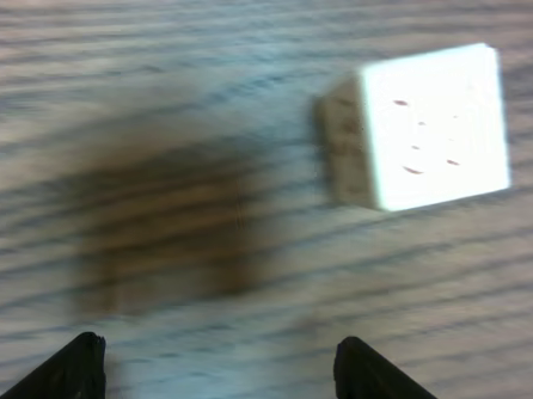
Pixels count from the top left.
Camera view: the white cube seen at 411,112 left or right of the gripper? To bring the tool in line with the white cube seen at 411,112, nudge it right.
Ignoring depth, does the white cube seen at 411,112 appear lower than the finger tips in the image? No.
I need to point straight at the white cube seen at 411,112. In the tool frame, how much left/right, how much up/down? To line the gripper up with the white cube seen at 411,112 in its own frame, it should move 0.04m right and 0.06m up.
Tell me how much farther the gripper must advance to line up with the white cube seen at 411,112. The forward distance from the fingertips along the approach axis to the white cube seen at 411,112 is 0.01m.
